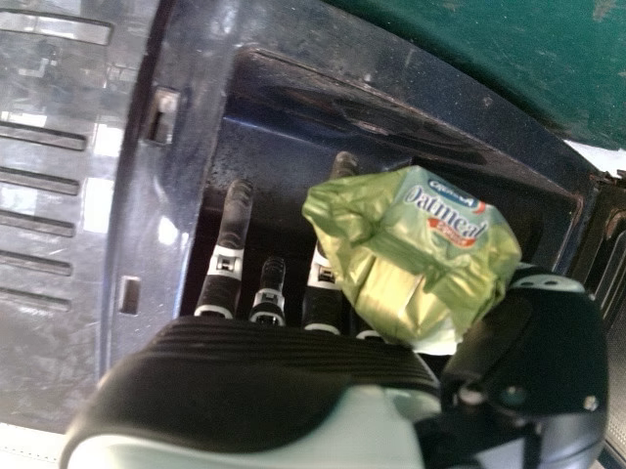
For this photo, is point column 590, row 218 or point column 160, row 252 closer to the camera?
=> point column 160, row 252
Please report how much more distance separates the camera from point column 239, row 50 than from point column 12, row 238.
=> 1.0 inches
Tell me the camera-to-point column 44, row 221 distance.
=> 5.1 inches
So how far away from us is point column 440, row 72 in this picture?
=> 7.2 inches
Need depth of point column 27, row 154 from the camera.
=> 4.6 inches
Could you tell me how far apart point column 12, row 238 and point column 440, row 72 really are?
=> 9.0 inches
